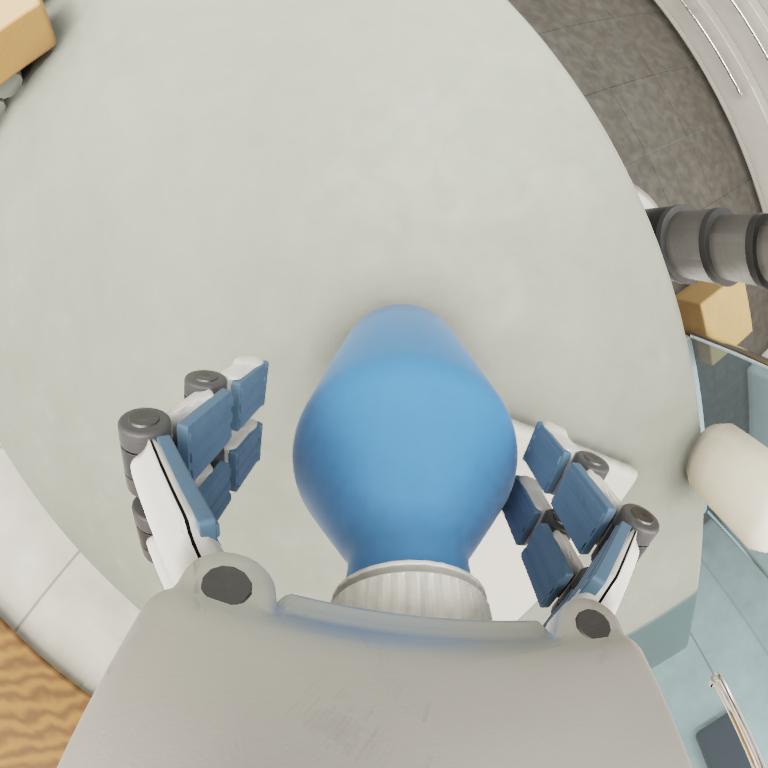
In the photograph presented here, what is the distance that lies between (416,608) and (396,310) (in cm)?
20.9

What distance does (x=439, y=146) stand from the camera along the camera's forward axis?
0.800 ft

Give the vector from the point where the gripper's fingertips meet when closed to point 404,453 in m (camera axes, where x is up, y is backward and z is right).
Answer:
(0.005, 0.039, 0.002)

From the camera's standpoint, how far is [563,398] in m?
0.313

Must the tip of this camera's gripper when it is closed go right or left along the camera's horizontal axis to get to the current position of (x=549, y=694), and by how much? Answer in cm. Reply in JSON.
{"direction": "right", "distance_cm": 1.8}

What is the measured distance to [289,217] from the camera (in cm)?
26.8

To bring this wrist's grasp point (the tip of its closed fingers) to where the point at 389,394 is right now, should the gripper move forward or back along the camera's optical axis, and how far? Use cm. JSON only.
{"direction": "back", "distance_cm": 2.4}

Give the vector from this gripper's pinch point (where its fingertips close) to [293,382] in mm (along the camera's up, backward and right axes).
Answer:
(27, -170, -86)

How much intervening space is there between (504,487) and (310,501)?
0.240 feet

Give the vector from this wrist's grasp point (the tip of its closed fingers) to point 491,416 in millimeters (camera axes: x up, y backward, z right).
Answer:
(14, 19, 35)

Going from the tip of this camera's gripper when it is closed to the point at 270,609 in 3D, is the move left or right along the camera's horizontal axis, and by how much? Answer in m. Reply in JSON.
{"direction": "left", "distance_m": 0.021}

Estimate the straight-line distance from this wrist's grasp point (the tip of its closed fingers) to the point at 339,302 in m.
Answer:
0.177

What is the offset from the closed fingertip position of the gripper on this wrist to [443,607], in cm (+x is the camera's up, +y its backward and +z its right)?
(-2.0, 8.3, 0.8)

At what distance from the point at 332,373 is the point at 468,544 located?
0.086m

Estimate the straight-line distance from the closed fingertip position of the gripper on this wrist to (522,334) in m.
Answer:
0.199

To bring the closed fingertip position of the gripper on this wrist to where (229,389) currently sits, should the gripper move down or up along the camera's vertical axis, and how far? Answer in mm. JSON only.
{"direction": "up", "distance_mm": 24}

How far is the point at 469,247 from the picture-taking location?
0.272 m

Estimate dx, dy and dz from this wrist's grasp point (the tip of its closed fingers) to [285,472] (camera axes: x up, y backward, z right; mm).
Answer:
(-64, -203, -105)

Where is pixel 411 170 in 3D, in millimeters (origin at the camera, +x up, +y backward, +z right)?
(170, -252, 22)

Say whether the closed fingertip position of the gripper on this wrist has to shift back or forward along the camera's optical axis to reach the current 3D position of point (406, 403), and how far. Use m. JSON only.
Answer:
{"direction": "back", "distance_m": 0.027}
